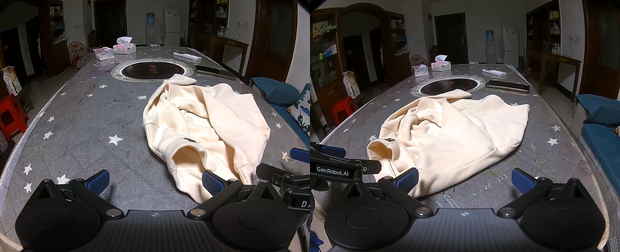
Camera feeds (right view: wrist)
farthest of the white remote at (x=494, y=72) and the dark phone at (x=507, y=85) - the white remote
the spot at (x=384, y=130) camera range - 25 cm
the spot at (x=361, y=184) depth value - 7 cm
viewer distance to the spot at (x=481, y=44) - 412 cm
